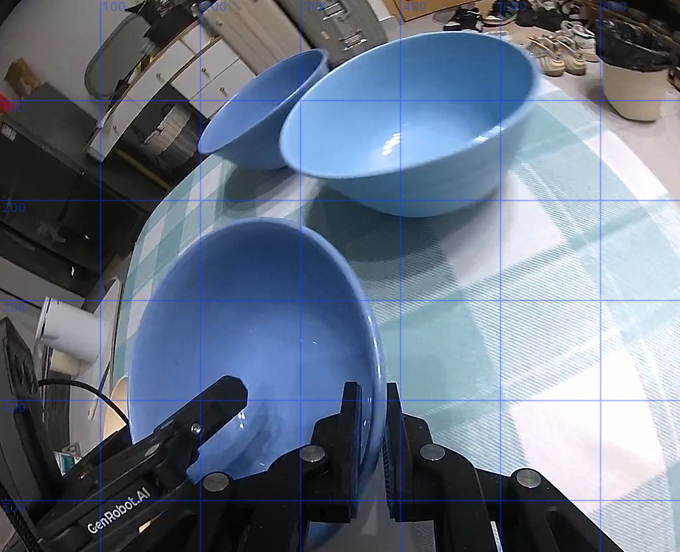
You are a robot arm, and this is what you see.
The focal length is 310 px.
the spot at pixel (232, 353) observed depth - 7.6 inches
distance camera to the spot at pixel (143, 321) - 6.6 inches
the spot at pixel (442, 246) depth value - 7.8 inches
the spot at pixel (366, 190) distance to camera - 5.9 inches
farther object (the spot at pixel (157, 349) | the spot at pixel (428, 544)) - The spot at pixel (157, 349)
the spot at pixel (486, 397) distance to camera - 5.7 inches
